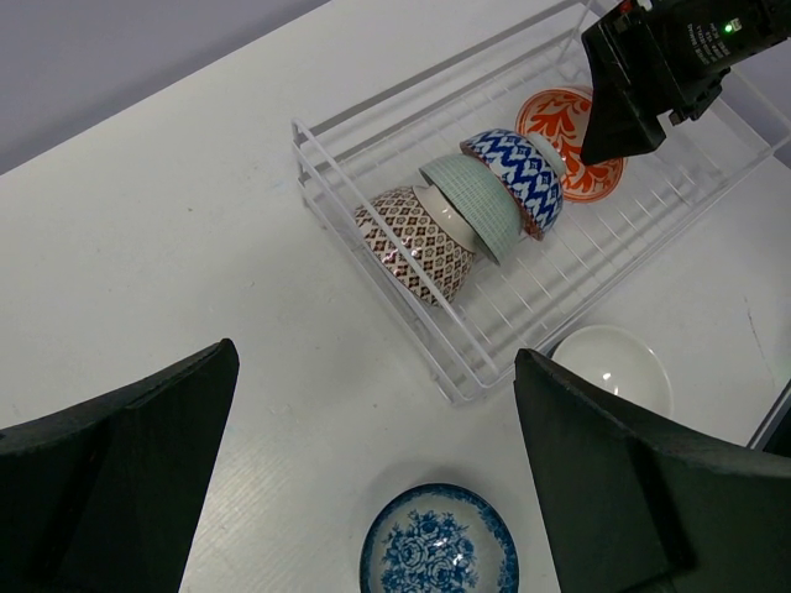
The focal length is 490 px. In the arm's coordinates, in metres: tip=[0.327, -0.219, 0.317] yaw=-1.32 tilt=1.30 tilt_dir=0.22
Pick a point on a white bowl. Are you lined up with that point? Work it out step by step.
White bowl: pixel (612, 371)
Spot straight below the gripper: (344, 456)
Offset right in the picture ≈ 0.247 m
Offset up in the picture ≈ 0.080 m
Picture right, in the arm's axes = (cos(yaw), sin(yaw)) = (cos(-1.32), sin(-1.32)) = (0.248, -0.969)
Picture up, in the arm's axes = (-sin(yaw), cos(yaw)) = (0.969, 0.248)
Move = offset right * picture right + offset up * picture up = 0.247 * (0.248, -0.969) + 0.080 * (0.969, 0.248) = (0.139, -0.220) m
New position = tip + move = (0.327, -0.219) + (0.139, -0.220) = (0.466, -0.439) m
Length of the move = sqrt(0.139^2 + (-0.220)^2) = 0.260 m
Lined up (within 0.02 m)? 0.260 >= 0.02, so no
